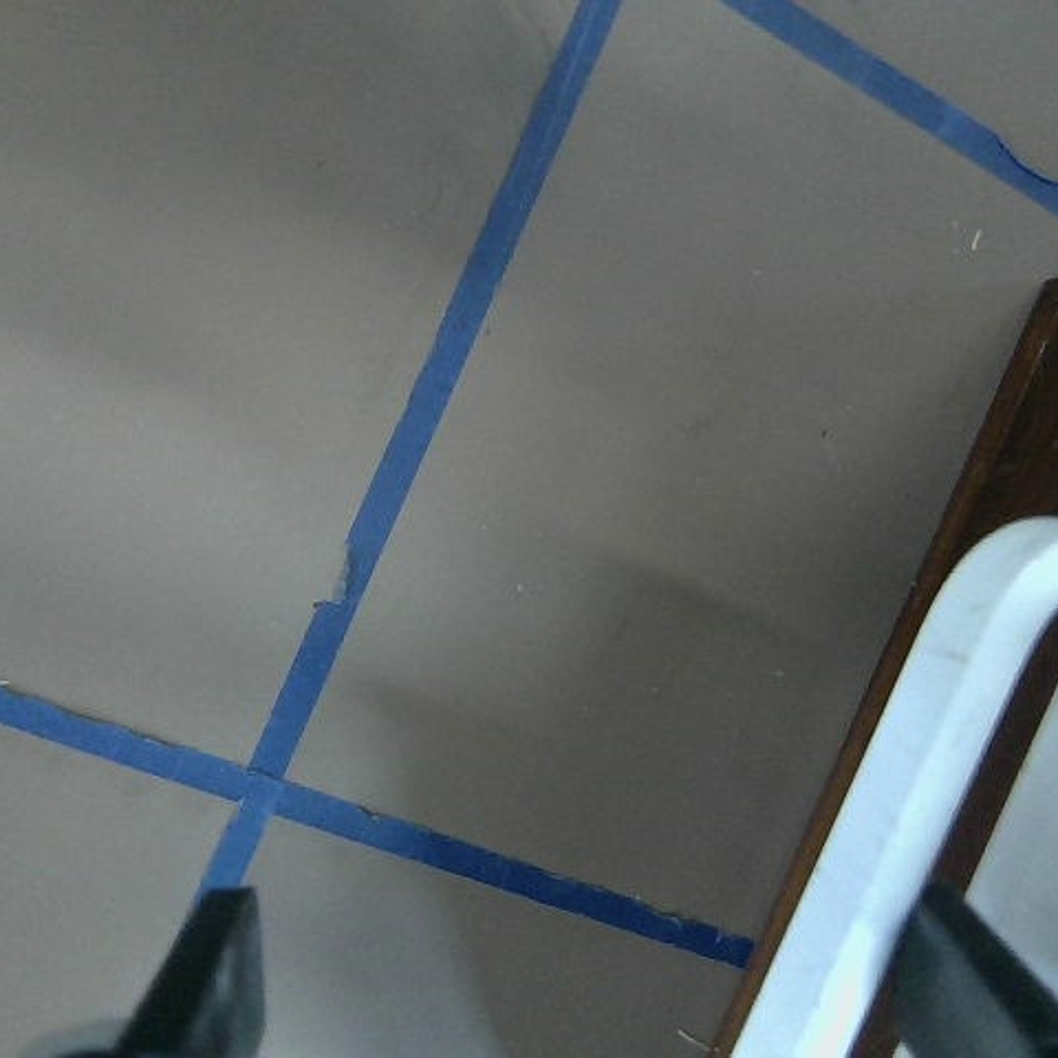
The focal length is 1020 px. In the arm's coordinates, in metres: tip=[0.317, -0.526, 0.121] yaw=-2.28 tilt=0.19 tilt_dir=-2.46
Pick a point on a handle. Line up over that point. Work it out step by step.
Handle: at (970, 730)
Where the gripper would land: (451, 688)
Gap right in the image ~ 0.056 m
Gap up in the image ~ 0.031 m (measured parallel to the ground, though from here the point appears below the landing spot)
Image right, in the arm's axes = (cos(yaw), sin(yaw)) = (cos(-2.28), sin(-2.28)) = (-0.651, -0.759)
Image up, in the arm's axes = (-sin(yaw), cos(yaw)) = (0.759, -0.651)
Move = gap right * image right + gap up * image up = 0.056 * (-0.651, -0.759) + 0.031 * (0.759, -0.651) = (-0.013, -0.063) m
Target = tip + move = (0.317, -0.526) + (-0.013, -0.063) = (0.304, -0.589) m
Distance to move = sqrt((-0.013)**2 + (-0.063)**2) = 0.064 m
Already lined up (within 0.02 m)? 0.064 >= 0.02, so no
